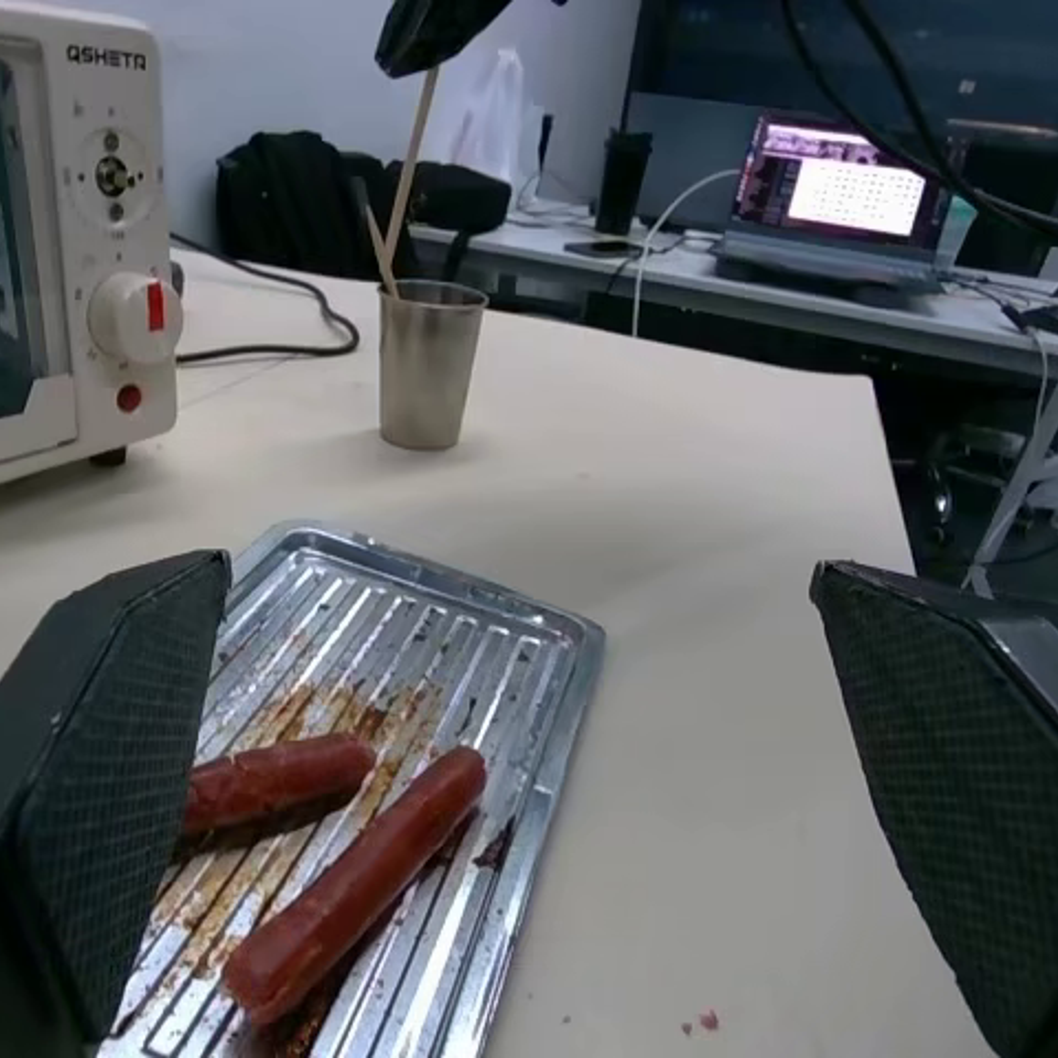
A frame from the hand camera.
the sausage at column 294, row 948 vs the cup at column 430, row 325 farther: cup
